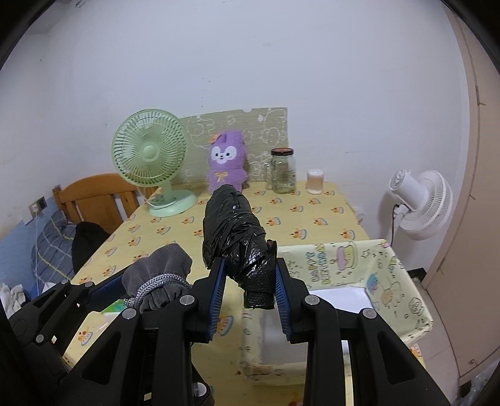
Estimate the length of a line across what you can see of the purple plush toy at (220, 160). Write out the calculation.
Actual size ≈ 12.3 cm
Endpoints: (208, 161), (244, 160)
Size in pixels = √((244 − 208)² + (161 − 160)²) = 36 px
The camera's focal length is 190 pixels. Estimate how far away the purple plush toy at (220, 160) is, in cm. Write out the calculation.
Distance = focal length × actual size ÷ size in pixels = 190 × 12.3 ÷ 36 = 64.9 cm
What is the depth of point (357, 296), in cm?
24.7
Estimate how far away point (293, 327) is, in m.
0.07
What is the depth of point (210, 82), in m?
0.56
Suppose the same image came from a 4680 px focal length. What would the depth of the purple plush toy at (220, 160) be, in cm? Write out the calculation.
Distance = focal length × actual size ÷ size in pixels = 4680 × 12.3 ÷ 36 = 1599.0 cm
